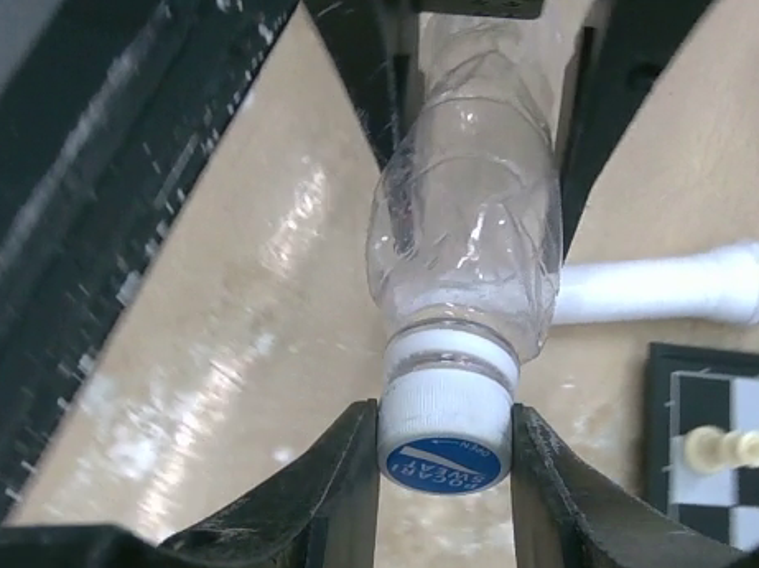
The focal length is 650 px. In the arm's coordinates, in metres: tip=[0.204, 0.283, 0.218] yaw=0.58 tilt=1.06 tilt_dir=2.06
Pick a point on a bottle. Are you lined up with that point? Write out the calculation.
Bottle: pixel (463, 246)
Going straight down, the gripper lands at: (446, 420)
Offset right in the image ≈ 0.002 m
Offset up in the image ≈ 0.040 m
Image right, in the arm's axes = (cos(yaw), sin(yaw)) = (cos(0.58), sin(0.58)) = (0.836, 0.548)
Image up, in the arm's axes = (-sin(yaw), cos(yaw)) = (-0.548, 0.836)
Move = offset right * image right + offset up * image up = 0.002 * (0.836, 0.548) + 0.040 * (-0.548, 0.836) = (-0.020, 0.035) m
New position = tip + move = (0.204, 0.283) + (-0.020, 0.035) = (0.184, 0.318) m
Length of the move = sqrt((-0.020)^2 + 0.035^2) = 0.040 m
Lined up (within 0.02 m)? 0.040 >= 0.02, so no
